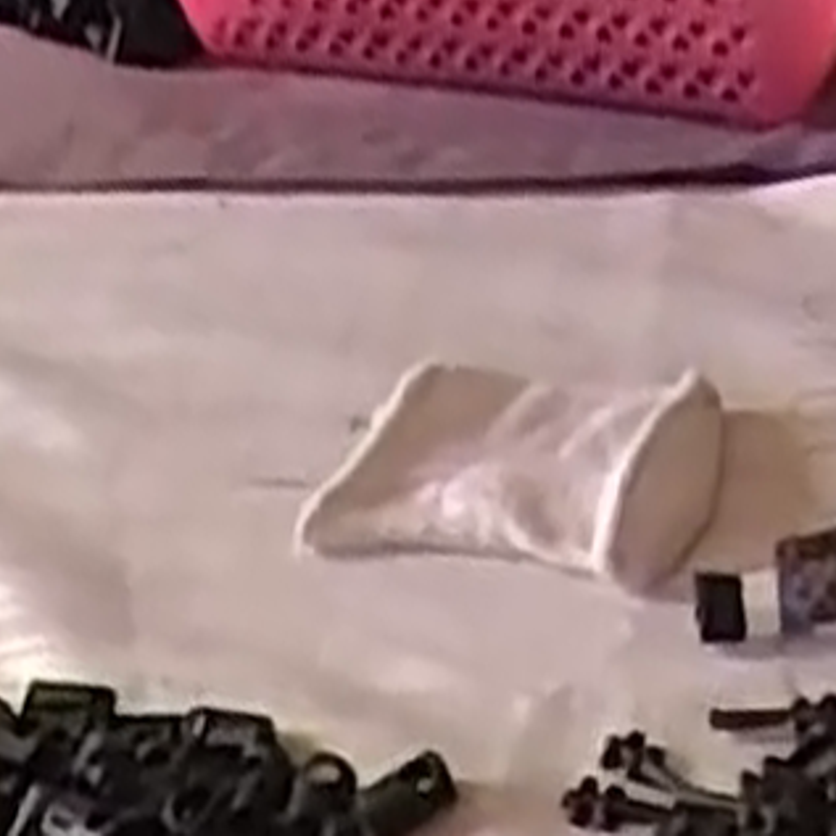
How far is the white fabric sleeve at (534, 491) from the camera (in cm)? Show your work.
Edge pixels: (324, 480), (709, 526)
Real size ~ 10.0 cm
Size in pixels = sqrt((709 - 324)**2 + (526 - 480)**2) = 388 px
Focal length ~ 2080 px
Distance = focal length * real size / size in pixels = 2080 * 10.0 / 388 = 53.6 cm
